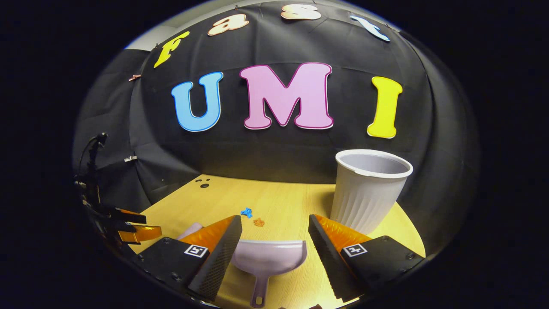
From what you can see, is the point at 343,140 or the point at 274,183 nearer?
the point at 343,140

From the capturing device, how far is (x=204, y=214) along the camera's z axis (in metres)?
0.445

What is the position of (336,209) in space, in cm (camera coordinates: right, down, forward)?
(17.8, 17.0, 34.2)

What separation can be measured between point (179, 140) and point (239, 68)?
532mm

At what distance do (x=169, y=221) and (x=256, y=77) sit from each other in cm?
73.8

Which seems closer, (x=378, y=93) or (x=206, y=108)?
(x=378, y=93)

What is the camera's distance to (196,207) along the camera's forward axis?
47.5cm

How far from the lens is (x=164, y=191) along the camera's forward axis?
682 millimetres

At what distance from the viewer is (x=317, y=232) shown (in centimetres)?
10.6

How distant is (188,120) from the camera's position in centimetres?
55.2

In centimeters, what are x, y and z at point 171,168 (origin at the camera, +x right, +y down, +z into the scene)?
(-65.2, 7.2, 67.9)

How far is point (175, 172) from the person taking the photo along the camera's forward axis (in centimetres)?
69.2

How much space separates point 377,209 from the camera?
0.763 ft

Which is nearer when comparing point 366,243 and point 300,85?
point 366,243

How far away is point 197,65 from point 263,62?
0.331 metres

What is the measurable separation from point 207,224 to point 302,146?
0.504 m

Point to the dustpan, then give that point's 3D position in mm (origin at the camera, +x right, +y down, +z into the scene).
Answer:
[269, 259], at (-15, 299, 261)

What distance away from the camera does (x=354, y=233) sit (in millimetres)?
88

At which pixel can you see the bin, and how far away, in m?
(368,191), 0.231 m
